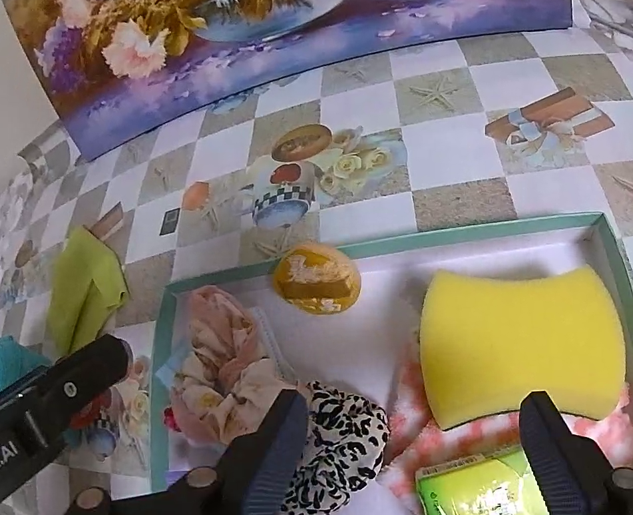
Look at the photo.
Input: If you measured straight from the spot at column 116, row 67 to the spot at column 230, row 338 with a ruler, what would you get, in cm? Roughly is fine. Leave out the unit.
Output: 36
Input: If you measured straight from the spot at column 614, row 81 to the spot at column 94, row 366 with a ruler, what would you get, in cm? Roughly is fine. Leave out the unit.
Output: 40
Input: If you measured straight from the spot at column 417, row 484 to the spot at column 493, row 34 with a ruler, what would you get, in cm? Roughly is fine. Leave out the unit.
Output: 38
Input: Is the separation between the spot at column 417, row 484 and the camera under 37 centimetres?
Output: Yes
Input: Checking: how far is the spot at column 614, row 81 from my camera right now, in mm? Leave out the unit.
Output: 254
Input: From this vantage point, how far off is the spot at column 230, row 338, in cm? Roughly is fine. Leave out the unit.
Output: 20
